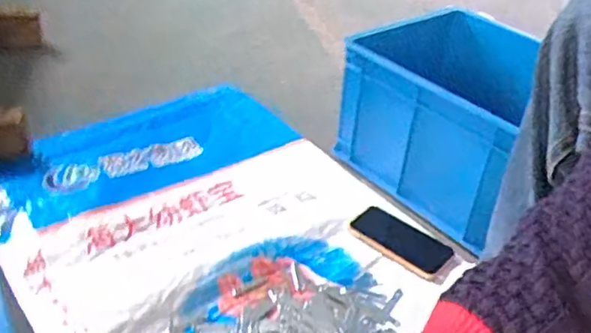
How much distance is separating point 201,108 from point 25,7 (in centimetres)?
46.8

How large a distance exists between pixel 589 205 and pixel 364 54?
0.667m

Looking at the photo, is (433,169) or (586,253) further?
(433,169)

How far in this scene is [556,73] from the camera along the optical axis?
1.427 feet

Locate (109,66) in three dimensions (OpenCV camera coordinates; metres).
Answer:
(-0.428, -0.230, 1.360)

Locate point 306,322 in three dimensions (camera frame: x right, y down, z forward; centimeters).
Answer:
(1.3, 19.0, 71.9)

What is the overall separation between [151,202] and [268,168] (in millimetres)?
200

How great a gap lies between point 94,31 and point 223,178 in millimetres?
599

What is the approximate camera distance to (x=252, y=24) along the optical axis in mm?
1451

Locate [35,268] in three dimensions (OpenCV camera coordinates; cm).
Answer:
(-33.5, 13.2, 76.3)

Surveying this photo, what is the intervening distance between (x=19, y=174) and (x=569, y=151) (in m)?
0.792

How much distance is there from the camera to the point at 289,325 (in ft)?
2.347

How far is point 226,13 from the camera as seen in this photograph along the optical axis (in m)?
1.441

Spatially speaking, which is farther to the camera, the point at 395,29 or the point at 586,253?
the point at 395,29

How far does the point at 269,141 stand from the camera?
41.78 inches

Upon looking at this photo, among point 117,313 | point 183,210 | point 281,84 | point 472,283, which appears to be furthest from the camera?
point 281,84

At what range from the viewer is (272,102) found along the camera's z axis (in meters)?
1.259

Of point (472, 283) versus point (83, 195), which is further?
point (83, 195)

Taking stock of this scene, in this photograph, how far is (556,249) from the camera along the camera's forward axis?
0.255 meters

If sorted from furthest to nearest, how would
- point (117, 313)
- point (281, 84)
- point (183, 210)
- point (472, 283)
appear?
point (281, 84) → point (183, 210) → point (117, 313) → point (472, 283)

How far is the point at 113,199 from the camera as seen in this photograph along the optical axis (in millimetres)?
882

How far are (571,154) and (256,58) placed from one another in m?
0.933

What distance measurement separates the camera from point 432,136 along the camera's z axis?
864 millimetres
